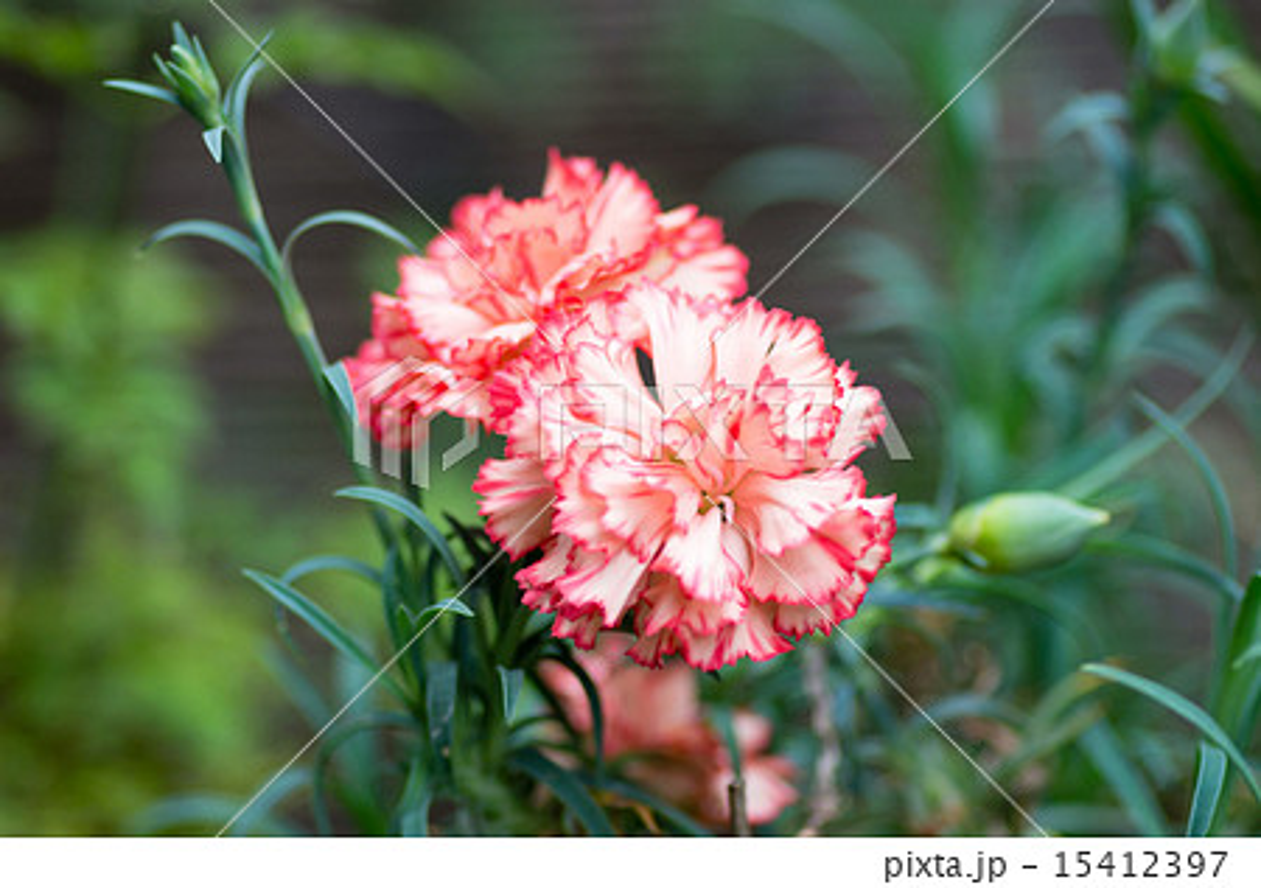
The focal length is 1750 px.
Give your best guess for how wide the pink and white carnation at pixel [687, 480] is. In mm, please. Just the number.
54

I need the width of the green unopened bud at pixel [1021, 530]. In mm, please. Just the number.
11

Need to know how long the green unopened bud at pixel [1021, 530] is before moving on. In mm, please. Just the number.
23

